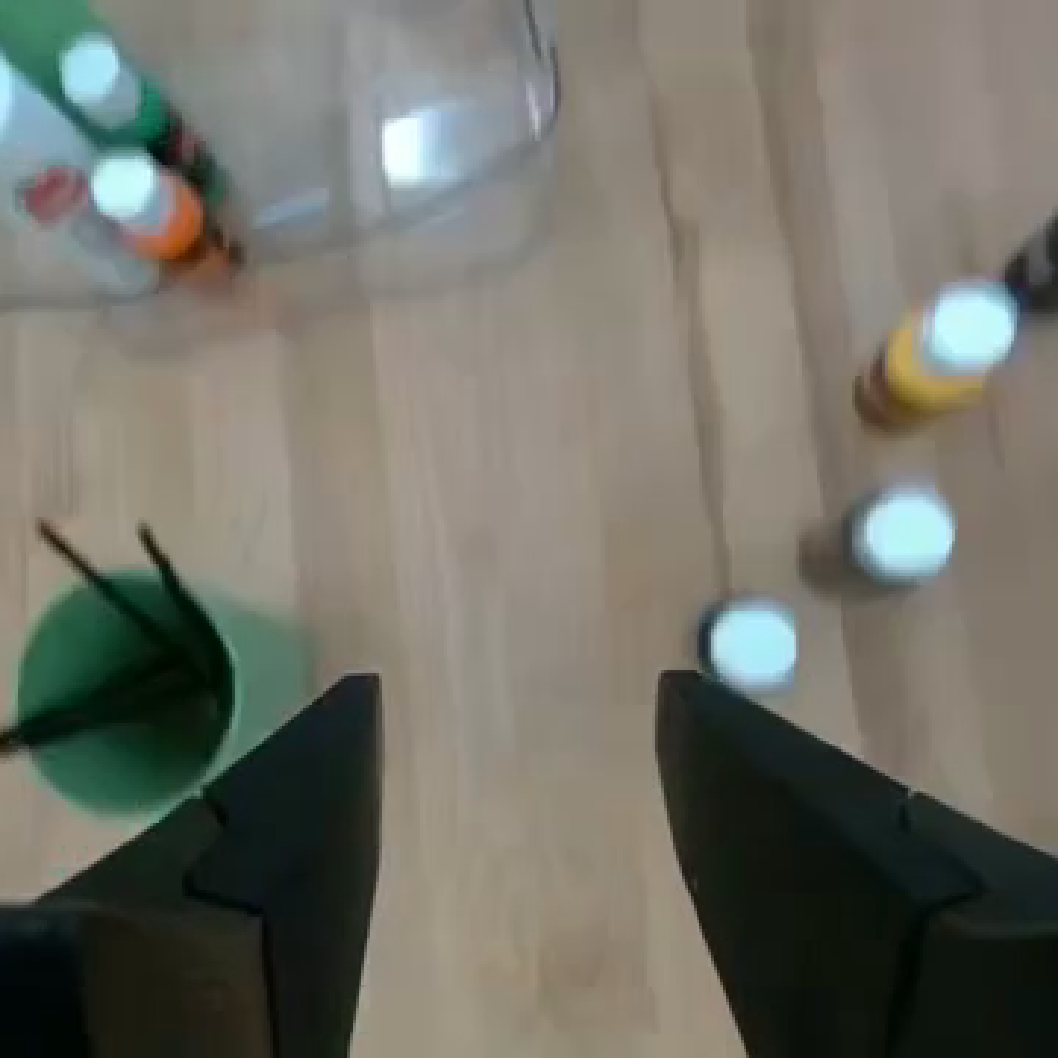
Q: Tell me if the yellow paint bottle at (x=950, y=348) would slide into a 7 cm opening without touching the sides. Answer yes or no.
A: yes
